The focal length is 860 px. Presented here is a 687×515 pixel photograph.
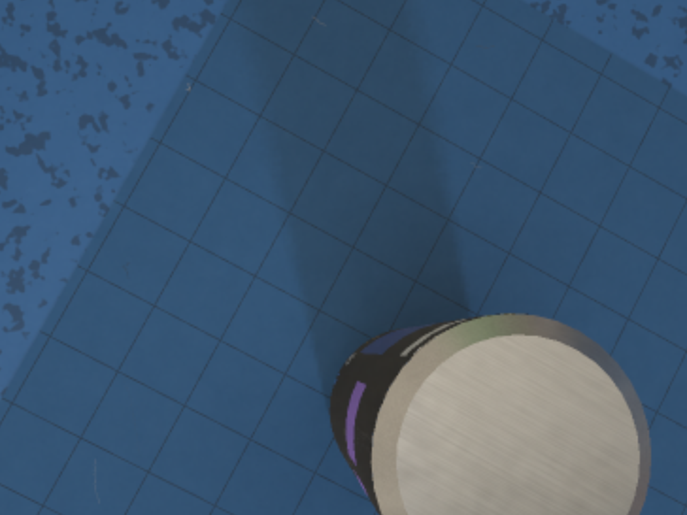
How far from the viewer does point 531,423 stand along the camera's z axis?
153 millimetres

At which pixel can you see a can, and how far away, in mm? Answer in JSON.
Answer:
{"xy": [495, 451], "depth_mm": 152}

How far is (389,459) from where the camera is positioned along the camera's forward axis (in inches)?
5.96

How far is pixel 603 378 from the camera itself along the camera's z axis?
0.508 feet

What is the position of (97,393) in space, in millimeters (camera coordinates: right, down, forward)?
(-79, 44, 278)

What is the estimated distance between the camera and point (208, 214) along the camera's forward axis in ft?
0.94

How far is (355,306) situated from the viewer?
0.29 metres

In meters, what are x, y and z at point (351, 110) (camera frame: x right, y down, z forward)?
(0.003, -0.049, 0.294)

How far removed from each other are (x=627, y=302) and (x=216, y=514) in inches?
6.14

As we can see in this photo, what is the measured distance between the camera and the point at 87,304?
0.28 metres

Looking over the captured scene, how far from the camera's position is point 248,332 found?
0.28 metres

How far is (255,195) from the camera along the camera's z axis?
28.9 centimetres
